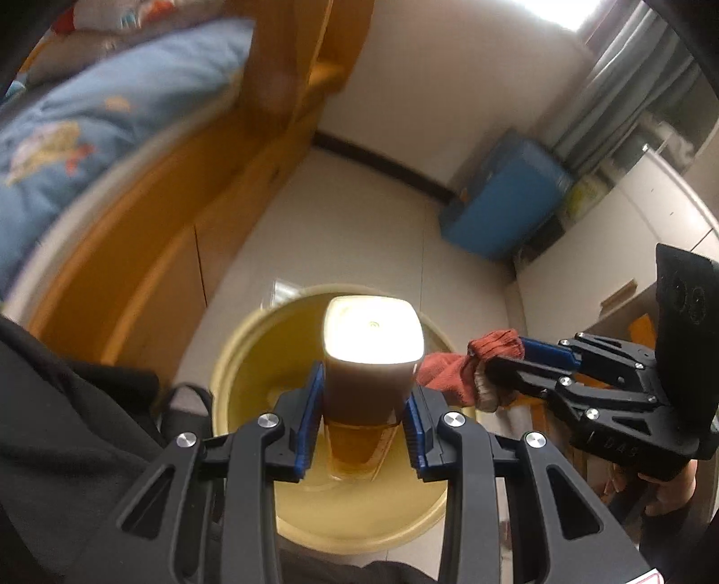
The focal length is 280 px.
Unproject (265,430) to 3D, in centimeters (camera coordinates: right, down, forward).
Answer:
(-2.8, 3.8, 7.1)

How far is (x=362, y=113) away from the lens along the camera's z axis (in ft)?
2.640

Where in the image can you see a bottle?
(370, 359)

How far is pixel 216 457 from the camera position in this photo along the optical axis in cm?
6.3

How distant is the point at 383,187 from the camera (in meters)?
0.940

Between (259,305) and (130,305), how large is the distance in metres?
0.328

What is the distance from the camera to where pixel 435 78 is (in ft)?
2.131

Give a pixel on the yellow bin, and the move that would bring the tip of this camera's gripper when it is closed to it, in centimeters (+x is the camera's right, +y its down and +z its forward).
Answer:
[359,525], offset (-0.1, 21.0, 9.6)

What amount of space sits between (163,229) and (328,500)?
0.445 m

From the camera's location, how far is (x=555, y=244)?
2.362 ft

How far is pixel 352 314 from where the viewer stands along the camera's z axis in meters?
0.083

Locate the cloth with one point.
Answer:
[454,373]

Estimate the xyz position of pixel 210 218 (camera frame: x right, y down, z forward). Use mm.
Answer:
(-224, -122, 356)

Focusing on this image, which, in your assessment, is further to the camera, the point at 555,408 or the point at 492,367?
the point at 492,367

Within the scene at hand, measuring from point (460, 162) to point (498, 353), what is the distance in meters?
0.970

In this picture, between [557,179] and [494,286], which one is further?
[494,286]

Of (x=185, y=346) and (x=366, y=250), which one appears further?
(x=366, y=250)

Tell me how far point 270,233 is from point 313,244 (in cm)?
11.6

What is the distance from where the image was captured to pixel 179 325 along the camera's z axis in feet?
1.227

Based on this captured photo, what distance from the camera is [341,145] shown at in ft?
2.987
